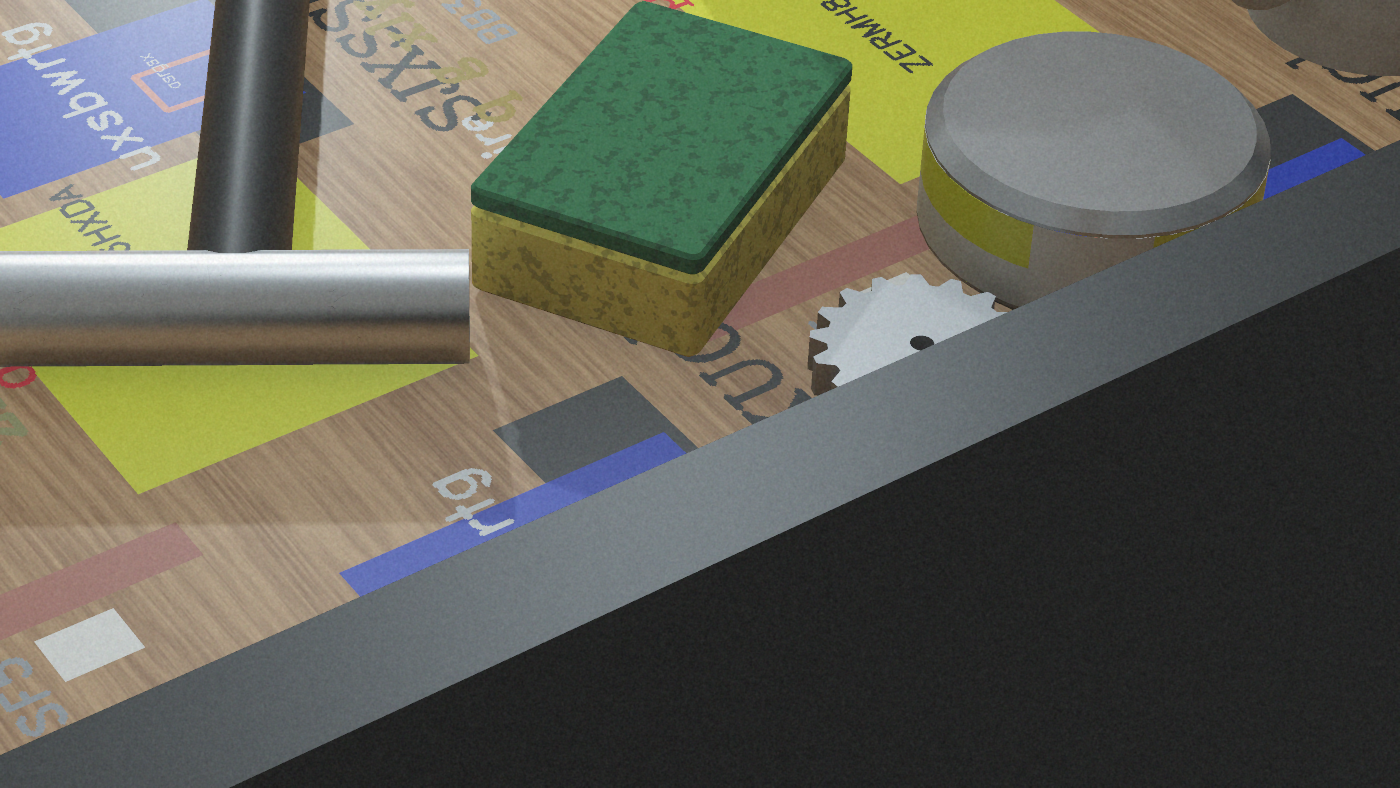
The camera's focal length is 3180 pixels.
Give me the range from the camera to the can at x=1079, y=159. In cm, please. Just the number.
76.7
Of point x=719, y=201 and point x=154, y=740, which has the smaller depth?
point x=154, y=740
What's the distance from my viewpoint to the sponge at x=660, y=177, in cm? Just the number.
76.1
